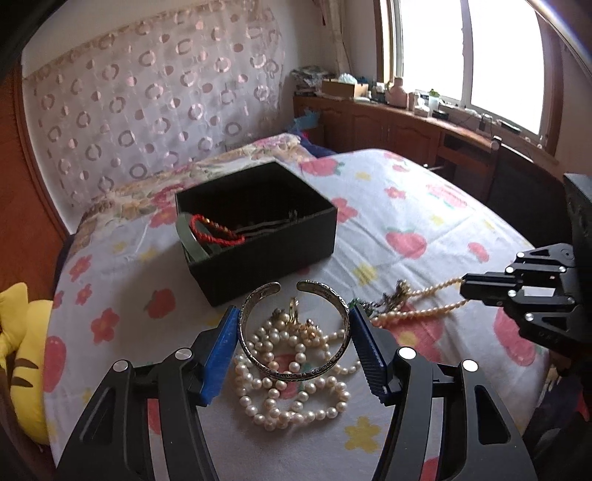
**Quick sanity check: the spot at pixel 265,380 more than 2.8 inches out from the camera?
a. Yes
b. No**
a

**From this vantage point, how far off is the spot at pixel 164,354?
a. 6 inches
b. 9 inches**
a

**Please report the distance between the lens and the spot at pixel 461,184.
a. 40 inches
b. 73 inches**
a

**Please identify which of the spot at pixel 211,317 and the spot at pixel 276,94 is nearest the camera.
a. the spot at pixel 211,317
b. the spot at pixel 276,94**
a

